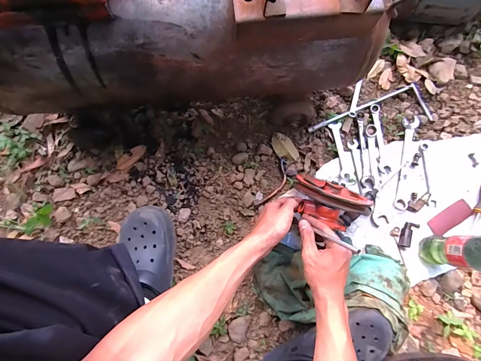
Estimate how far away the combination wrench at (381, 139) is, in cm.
67.0
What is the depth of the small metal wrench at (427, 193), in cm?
64.8
